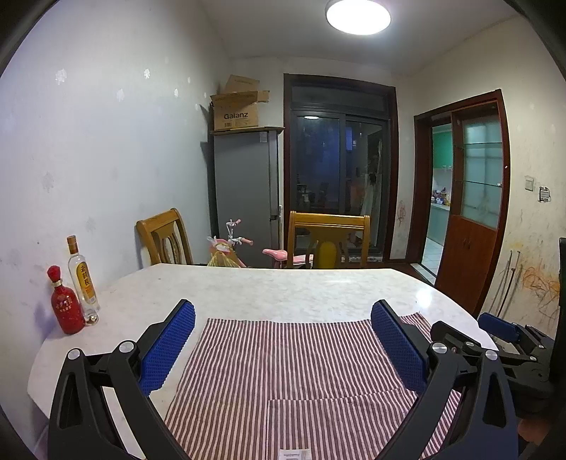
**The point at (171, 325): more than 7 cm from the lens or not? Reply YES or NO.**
YES

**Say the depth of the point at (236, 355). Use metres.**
0.413 m

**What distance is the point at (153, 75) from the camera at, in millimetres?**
774 mm

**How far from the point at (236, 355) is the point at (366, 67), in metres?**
3.191 m

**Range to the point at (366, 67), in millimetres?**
2018 mm

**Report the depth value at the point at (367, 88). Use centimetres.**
216.7 cm

